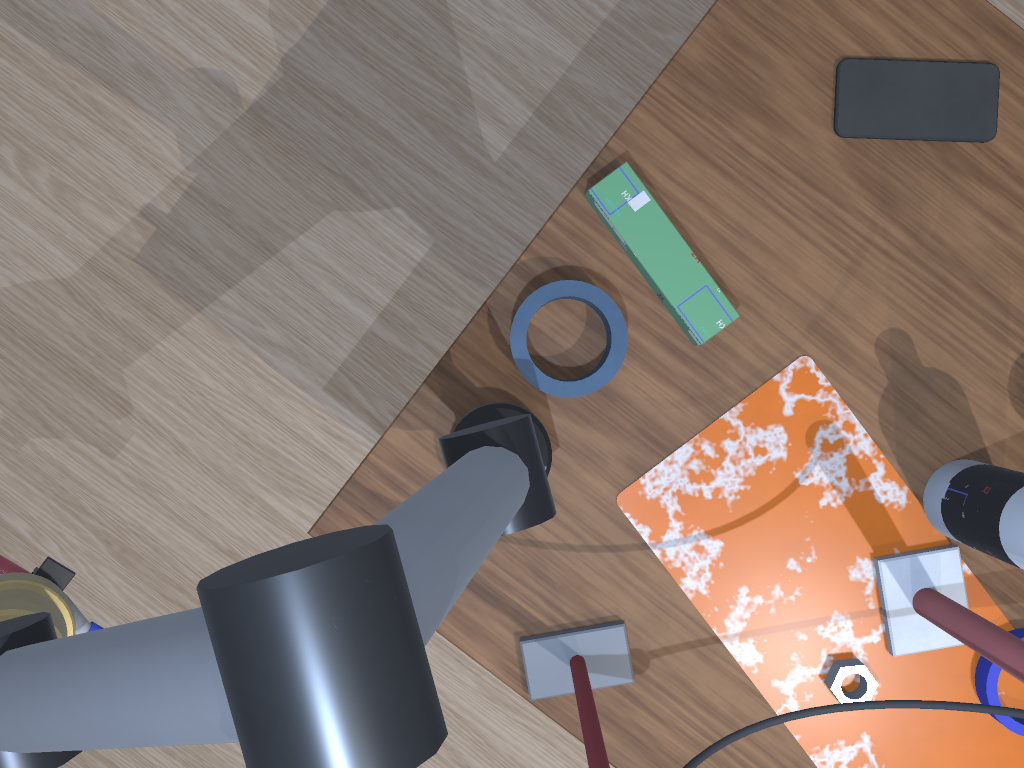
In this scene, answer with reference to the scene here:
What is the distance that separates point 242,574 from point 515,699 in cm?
161.4

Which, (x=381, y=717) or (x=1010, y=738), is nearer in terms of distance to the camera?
(x=381, y=717)

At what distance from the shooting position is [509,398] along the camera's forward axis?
37.83 inches

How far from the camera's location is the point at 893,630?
0.952 metres

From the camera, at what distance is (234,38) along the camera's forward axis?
184.5cm

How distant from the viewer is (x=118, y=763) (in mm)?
1892

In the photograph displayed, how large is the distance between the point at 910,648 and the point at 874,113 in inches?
19.52

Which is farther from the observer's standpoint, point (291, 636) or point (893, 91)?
point (893, 91)

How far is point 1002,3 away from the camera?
184.3 cm

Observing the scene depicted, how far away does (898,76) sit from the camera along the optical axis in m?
0.942

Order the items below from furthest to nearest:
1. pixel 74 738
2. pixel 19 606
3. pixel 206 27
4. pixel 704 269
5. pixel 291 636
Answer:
pixel 206 27, pixel 704 269, pixel 19 606, pixel 74 738, pixel 291 636

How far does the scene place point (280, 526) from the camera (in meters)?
1.877

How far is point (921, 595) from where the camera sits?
939mm

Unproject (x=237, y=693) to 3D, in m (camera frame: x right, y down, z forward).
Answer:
(-0.094, 0.106, 0.351)

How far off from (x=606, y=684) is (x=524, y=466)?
309 mm

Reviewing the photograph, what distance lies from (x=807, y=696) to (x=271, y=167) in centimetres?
132.8

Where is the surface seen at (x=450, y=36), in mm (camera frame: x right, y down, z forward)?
(-111, -625, 1845)
